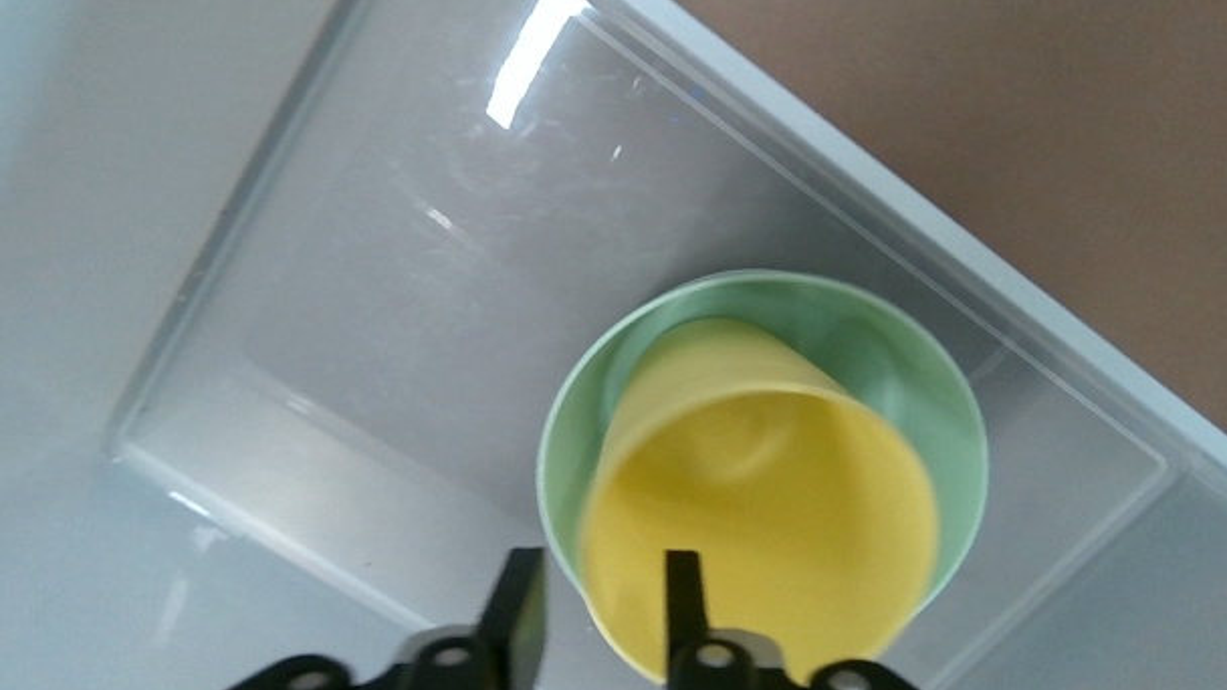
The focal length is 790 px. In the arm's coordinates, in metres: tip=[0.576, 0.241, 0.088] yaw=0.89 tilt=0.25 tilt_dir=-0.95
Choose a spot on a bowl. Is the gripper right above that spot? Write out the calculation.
Bowl: at (907, 382)
Where the gripper would land: (619, 507)
Error right in the image ≈ 0.081 m
Error up in the image ≈ 0.013 m
Image right, in the arm's axes = (cos(yaw), sin(yaw)) = (cos(0.89), sin(0.89)) = (0.629, 0.777)
Image up, in the arm's axes = (-sin(yaw), cos(yaw)) = (-0.777, 0.629)
Move = error right * image right + error up * image up = 0.081 * (0.629, 0.777) + 0.013 * (-0.777, 0.629) = (0.041, 0.071) m
New position = tip + move = (0.576, 0.241) + (0.041, 0.071) = (0.617, 0.312) m
Distance to move = sqrt(0.041^2 + 0.071^2) = 0.082 m
Lined up (within 0.02 m)? 0.082 >= 0.02, so no
